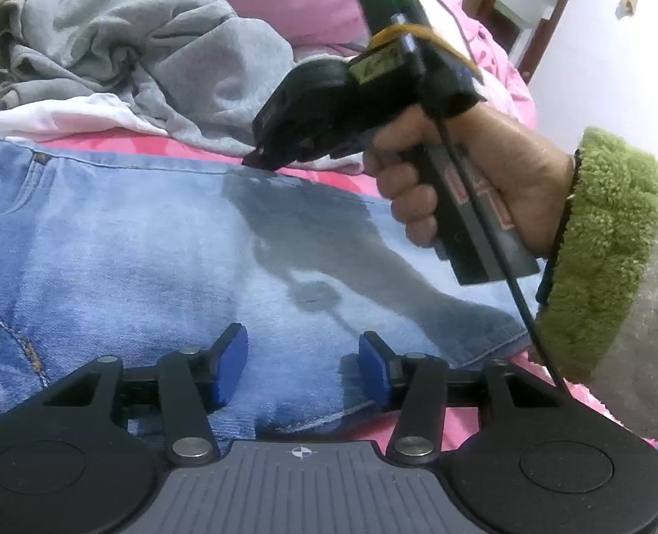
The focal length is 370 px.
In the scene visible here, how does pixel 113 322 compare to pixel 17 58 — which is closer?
pixel 113 322

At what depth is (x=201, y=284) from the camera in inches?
6.35

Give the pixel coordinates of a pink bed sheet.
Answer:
(111, 144)

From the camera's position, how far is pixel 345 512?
50 millimetres

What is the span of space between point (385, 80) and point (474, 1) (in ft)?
8.898

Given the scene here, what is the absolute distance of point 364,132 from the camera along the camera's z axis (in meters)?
0.214

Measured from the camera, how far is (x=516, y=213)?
0.585 feet

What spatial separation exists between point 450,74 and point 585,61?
6.670 ft

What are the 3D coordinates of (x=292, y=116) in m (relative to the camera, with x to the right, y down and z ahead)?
(-0.020, -0.087, 0.205)

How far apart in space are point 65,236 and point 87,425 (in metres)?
0.123

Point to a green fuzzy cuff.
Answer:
(603, 251)

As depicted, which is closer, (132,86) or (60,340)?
(60,340)

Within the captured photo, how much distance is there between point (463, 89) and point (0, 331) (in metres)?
0.215

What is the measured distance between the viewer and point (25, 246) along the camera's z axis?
0.418 feet

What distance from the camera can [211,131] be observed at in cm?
30.1

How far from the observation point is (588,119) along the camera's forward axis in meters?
1.431

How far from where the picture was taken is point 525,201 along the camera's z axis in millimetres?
174

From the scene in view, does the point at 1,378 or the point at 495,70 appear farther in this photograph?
the point at 495,70

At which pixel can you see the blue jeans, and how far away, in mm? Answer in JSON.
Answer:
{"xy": [100, 241], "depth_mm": 153}

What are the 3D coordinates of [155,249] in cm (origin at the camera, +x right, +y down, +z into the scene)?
(-8.2, -0.8, 16.6)
